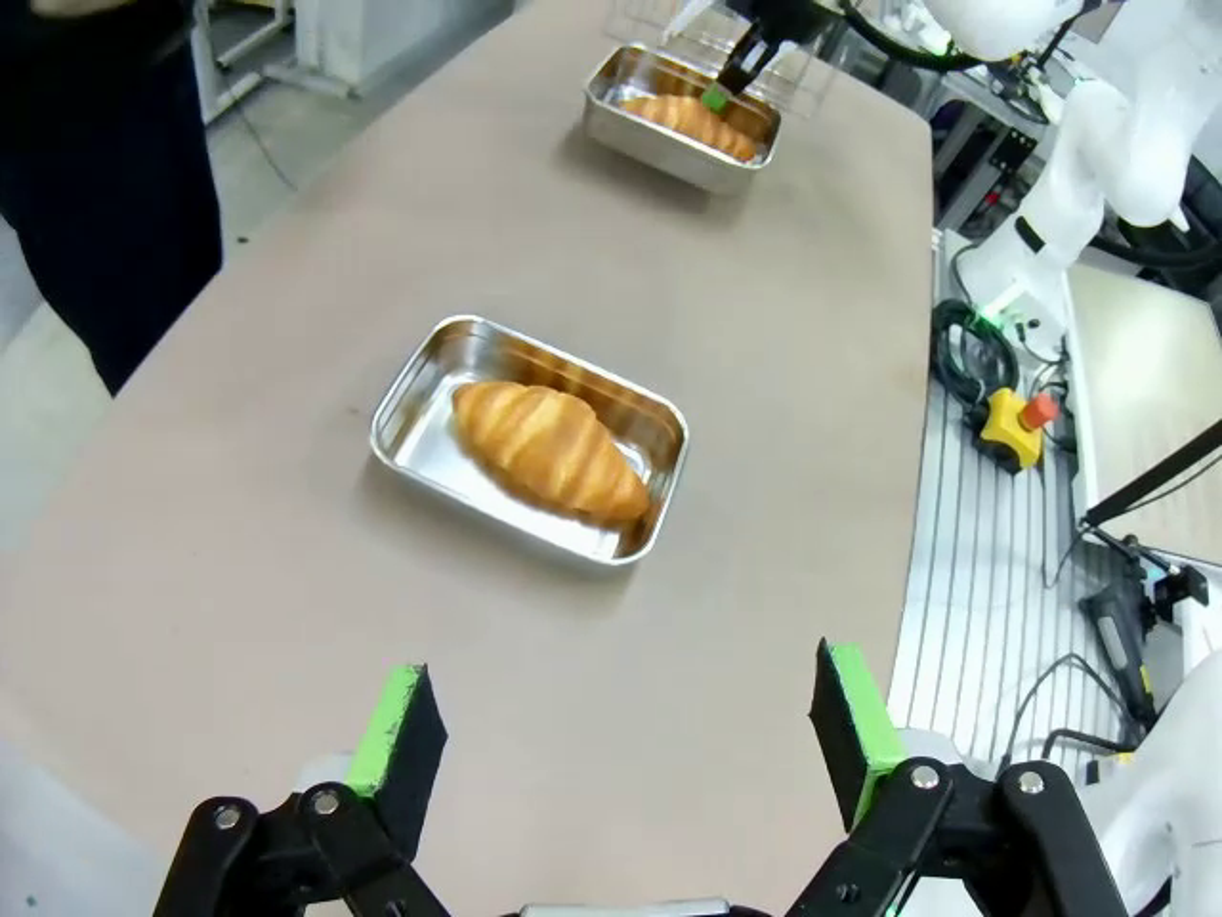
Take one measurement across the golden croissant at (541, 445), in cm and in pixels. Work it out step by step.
True span ≈ 13.0 cm
Edges: (454, 416), (639, 478)
Apparent span = √((639 − 454)² + (478 − 416)²) = 195 px
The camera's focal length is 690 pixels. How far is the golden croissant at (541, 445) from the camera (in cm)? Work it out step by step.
Depth = focal length × true span / apparent span = 690 × 13.0 / 195 = 46.0 cm
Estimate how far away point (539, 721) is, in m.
0.395
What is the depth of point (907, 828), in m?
0.082
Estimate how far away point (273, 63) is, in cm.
191.2
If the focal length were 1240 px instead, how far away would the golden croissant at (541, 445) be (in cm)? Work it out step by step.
Depth = focal length × true span / apparent span = 1240 × 13.0 / 195 = 82.7 cm
